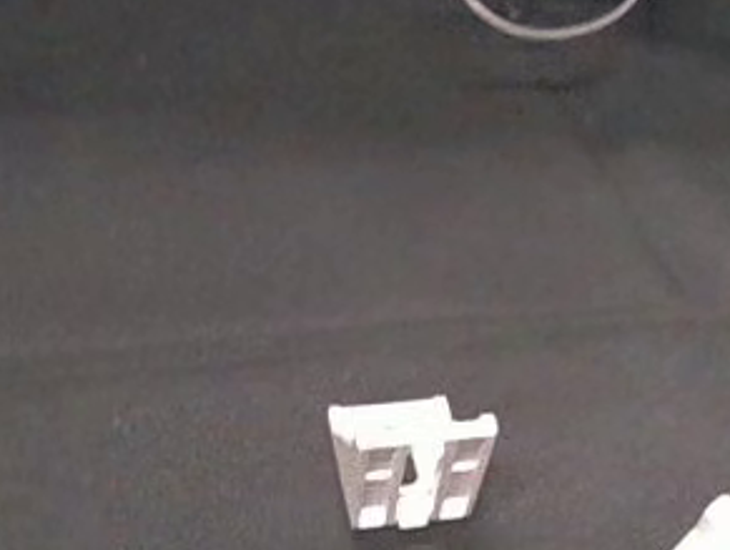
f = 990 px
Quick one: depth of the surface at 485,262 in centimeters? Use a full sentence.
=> The surface at 485,262 has a depth from the camera of 34.3 cm.
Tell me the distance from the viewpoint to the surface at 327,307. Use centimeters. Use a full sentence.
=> From the look of it, the surface at 327,307 is 32.1 cm from the camera.
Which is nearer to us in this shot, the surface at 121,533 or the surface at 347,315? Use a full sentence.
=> Between the surface at 121,533 and the surface at 347,315, the one more in the foreground is the surface at 121,533.
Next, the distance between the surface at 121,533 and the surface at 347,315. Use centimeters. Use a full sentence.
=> In the real scene, the surface at 121,533 and the surface at 347,315 are separated by 10.4 cm, point to point.
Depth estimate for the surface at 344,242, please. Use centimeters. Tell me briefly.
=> The depth of the surface at 344,242 is 34.4 cm.
